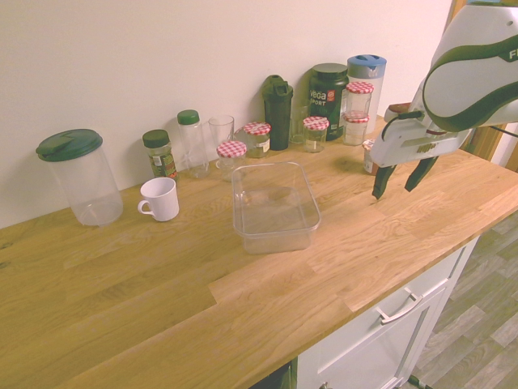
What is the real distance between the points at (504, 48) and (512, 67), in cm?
2.3
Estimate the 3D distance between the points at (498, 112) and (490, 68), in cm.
5.7
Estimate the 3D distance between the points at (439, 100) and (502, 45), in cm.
7.8
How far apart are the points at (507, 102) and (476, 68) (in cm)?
5.1
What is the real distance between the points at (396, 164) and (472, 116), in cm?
21.6
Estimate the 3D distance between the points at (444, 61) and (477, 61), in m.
0.041
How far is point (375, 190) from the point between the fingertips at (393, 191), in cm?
5.0
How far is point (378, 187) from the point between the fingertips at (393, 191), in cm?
5.6
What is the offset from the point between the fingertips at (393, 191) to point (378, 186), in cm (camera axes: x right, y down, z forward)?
-4.5, -0.9, -3.3
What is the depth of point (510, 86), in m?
0.333
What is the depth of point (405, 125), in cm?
52.6
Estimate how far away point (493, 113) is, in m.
0.370
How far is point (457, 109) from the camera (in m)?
0.380
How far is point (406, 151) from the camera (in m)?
0.561
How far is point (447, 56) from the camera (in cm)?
39.2
